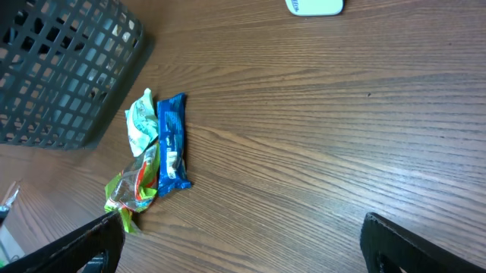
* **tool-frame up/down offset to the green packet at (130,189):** down by 0.186 m
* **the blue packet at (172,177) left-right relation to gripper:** left
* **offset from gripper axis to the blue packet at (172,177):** left by 0.113 m and down by 0.159 m
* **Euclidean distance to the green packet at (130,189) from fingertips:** 0.376 m
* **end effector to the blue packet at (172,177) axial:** 0.264 m
